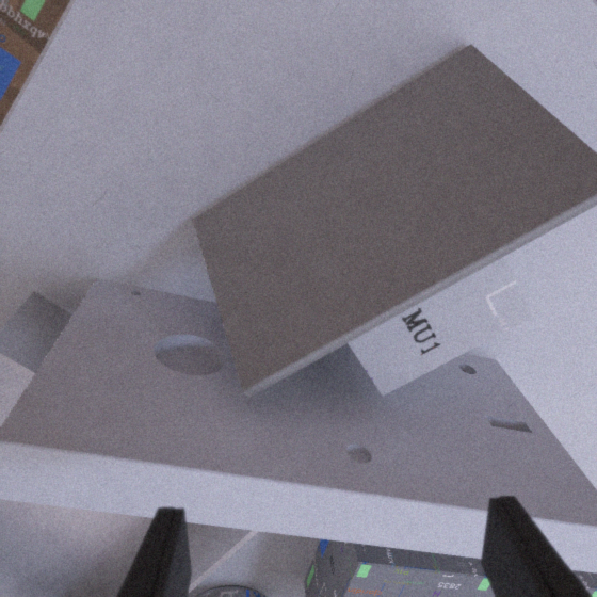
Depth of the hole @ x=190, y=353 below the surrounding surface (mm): 8
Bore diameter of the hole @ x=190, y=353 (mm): 29
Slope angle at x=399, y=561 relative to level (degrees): 89
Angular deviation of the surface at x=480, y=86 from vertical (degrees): 27
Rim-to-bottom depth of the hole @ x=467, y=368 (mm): 4
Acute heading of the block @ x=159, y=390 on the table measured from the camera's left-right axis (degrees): 15
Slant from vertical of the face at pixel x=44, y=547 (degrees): 90
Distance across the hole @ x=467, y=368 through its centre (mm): 10
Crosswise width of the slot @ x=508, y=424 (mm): 7
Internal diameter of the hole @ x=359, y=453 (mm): 9
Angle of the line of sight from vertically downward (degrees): 26
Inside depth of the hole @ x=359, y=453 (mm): 3
